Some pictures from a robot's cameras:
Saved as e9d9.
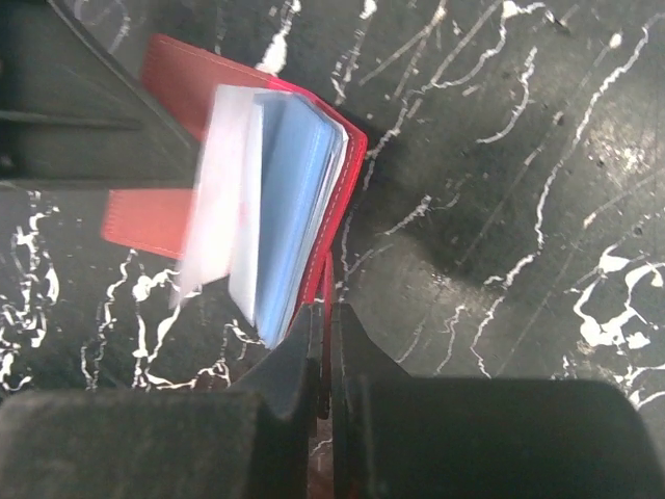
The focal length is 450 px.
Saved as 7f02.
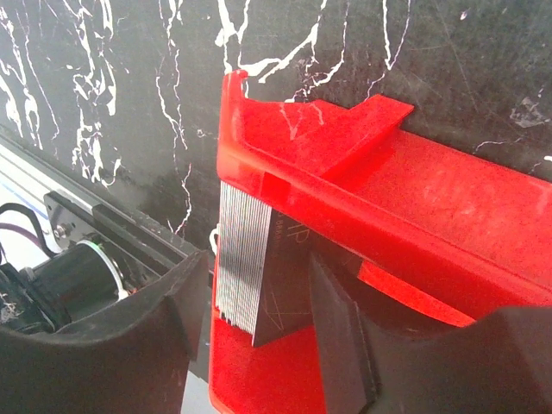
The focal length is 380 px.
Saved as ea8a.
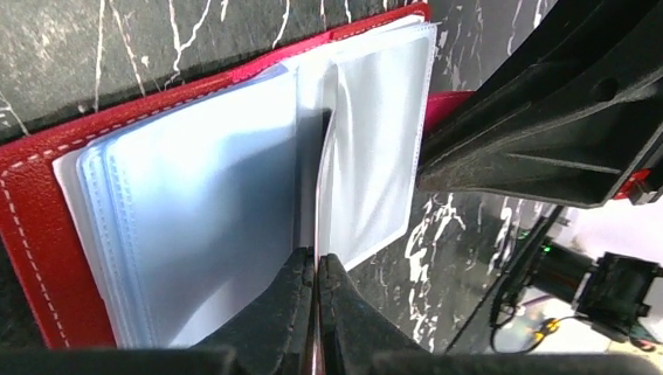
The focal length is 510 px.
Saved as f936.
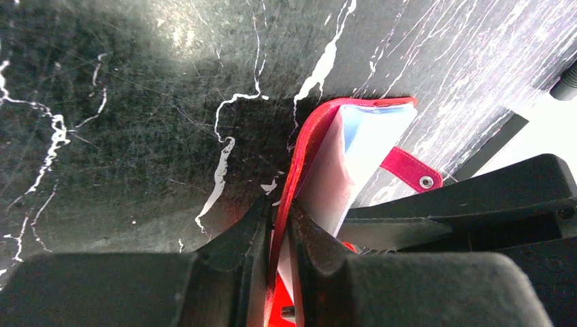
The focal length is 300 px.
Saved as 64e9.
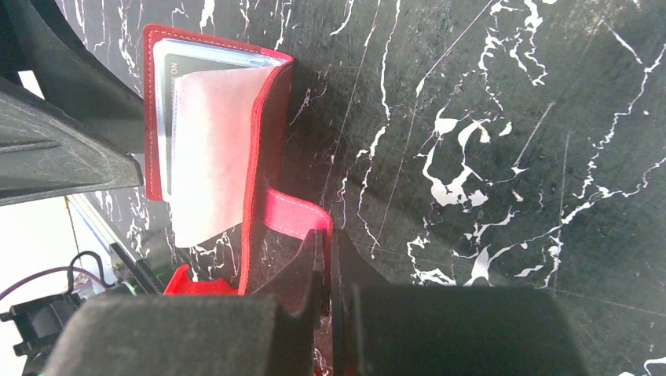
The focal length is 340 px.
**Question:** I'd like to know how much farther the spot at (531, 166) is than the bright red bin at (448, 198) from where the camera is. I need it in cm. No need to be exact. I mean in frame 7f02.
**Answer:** 2 centimeters

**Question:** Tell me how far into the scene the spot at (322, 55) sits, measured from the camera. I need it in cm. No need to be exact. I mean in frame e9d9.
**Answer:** 21 centimeters

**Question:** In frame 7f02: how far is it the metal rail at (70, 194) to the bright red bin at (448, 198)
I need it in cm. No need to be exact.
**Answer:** 33 centimeters

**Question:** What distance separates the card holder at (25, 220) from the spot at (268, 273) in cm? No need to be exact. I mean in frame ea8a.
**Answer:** 8 centimeters

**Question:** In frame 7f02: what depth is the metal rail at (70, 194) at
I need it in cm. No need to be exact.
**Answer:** 34 centimeters

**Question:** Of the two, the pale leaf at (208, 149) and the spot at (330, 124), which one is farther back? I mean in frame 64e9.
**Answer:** the spot at (330, 124)

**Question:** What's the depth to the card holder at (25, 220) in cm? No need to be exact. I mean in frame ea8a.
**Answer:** 10 centimeters

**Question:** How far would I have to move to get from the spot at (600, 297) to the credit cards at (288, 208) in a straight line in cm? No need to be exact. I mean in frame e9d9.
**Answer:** 13 centimeters

